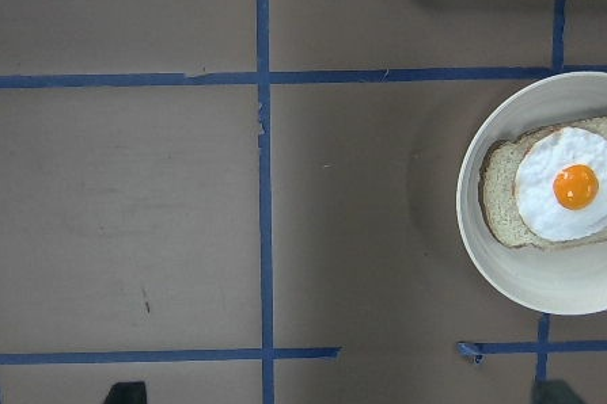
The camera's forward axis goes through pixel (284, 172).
**Position of the egg slice w.r.t. the fingertips, camera axes x right, y down, z forward, in millimetres.**
215, -49, 337

